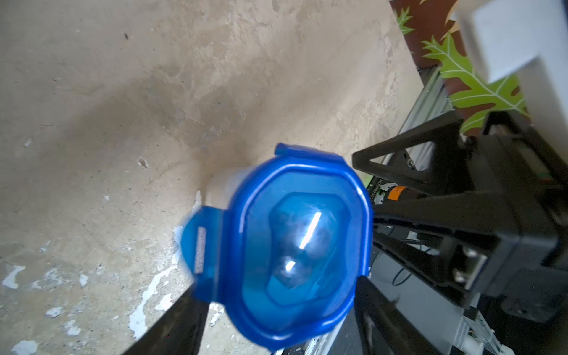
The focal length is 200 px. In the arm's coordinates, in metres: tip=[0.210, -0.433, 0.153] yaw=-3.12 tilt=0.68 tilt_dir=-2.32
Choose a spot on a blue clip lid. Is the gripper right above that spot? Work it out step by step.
Blue clip lid: pixel (295, 246)
Going straight down, the gripper lands at: (282, 288)
Offset right in the image ≈ 0.002 m
Offset up in the image ≈ 0.020 m
Image right, in the arm's axes = (cos(yaw), sin(yaw)) = (cos(-3.12), sin(-3.12)) = (-1.000, -0.022)
Image up, in the arm's axes = (-sin(yaw), cos(yaw)) = (0.022, -1.000)
Move = offset right · image right + offset up · image up = 0.002 · (-1.000, -0.022) + 0.020 · (0.022, -1.000) = (-0.002, -0.020) m
Goal = tip + move = (0.210, -0.433) + (-0.002, -0.020) = (0.208, -0.453) m
Length of the move = √((-0.002)² + (-0.020)²) = 0.02010 m
Lined up (within 0.02 m)? 0.02010 ≥ 0.02, so no
